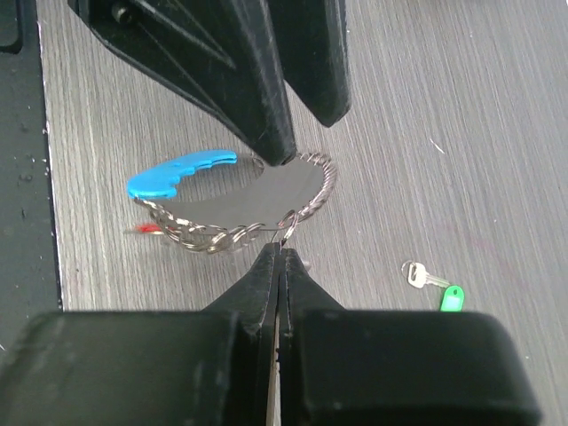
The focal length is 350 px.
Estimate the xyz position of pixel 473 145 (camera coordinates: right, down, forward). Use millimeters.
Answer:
(222, -78, 407)

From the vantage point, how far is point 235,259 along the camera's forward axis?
289mm

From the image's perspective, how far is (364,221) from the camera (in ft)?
1.108

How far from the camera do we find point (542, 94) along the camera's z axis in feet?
1.538

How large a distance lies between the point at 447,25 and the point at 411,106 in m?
0.138

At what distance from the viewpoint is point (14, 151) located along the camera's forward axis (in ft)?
0.810

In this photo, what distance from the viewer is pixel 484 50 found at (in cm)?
44.3

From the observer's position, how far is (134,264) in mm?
262

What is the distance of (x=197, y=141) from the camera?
0.965ft

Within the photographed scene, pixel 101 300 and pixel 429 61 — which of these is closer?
pixel 101 300

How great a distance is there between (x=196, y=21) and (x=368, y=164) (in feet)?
0.890

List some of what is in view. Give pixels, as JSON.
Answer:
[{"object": "blue strap", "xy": [177, 173]}, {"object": "keyring", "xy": [226, 240]}]

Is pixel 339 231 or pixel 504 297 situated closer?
pixel 339 231

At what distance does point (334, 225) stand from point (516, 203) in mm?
250

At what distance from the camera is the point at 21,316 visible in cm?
23.2

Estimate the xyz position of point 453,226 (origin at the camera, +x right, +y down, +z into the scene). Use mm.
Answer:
(182, 15, 375)

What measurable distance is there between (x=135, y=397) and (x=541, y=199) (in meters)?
0.525

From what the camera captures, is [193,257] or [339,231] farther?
[339,231]
